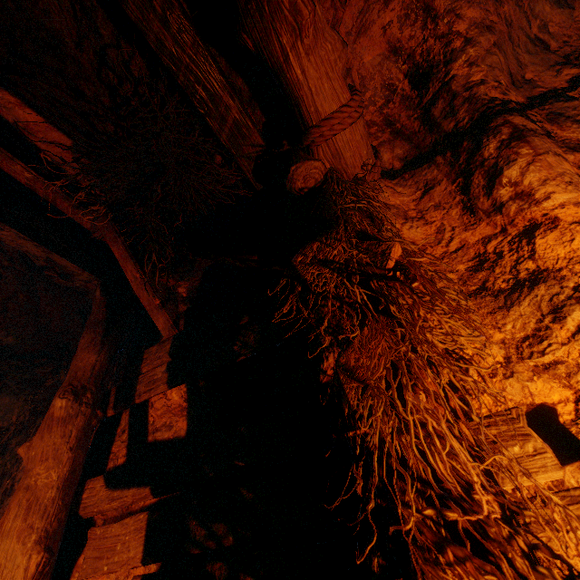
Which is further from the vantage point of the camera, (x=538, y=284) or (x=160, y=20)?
(x=160, y=20)

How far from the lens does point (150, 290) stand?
8.79 feet

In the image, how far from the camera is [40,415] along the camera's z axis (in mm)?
3566

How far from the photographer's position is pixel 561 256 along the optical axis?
1455 millimetres

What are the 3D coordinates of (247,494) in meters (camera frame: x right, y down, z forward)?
(-0.23, 1.10, 1.55)

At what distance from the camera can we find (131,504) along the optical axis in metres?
1.91

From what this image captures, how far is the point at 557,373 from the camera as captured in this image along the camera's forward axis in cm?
138

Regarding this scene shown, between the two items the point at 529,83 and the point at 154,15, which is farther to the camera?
the point at 529,83

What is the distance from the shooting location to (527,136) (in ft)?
5.50

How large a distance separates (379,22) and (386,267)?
75.1 inches

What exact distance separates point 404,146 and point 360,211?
0.93 metres

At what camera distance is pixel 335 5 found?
198 cm

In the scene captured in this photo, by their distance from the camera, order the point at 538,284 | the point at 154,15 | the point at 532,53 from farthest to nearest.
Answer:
the point at 532,53
the point at 154,15
the point at 538,284

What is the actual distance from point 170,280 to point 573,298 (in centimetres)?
290

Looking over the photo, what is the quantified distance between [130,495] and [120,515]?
0.33 m

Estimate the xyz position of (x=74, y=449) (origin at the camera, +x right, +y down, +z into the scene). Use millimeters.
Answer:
(-1618, 1195, 2180)

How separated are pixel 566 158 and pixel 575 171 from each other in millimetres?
139

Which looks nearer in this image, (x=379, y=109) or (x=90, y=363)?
(x=379, y=109)

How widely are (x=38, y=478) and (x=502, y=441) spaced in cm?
281

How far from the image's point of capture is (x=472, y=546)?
86 cm

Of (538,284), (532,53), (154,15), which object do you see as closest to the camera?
(538,284)

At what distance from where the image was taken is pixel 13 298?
137 inches

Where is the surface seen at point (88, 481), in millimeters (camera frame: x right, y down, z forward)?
(-1505, 1430, 2164)
